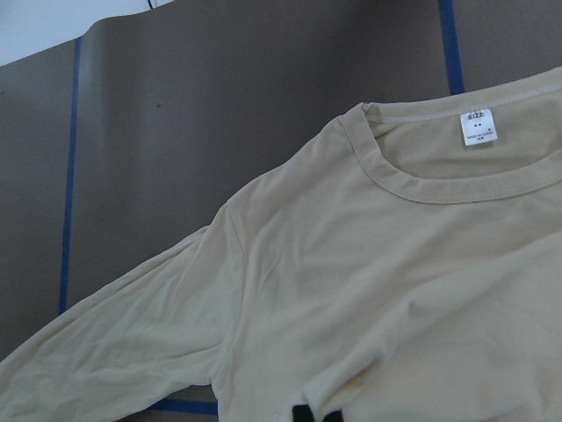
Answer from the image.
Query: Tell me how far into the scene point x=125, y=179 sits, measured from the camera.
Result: Approximately 41.8 centimeters.
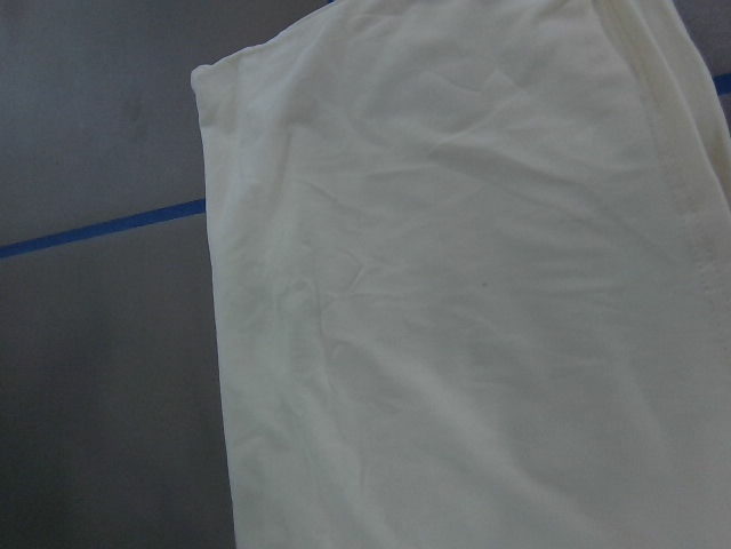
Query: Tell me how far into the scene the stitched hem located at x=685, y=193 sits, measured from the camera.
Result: Approximately 25.8 centimeters.
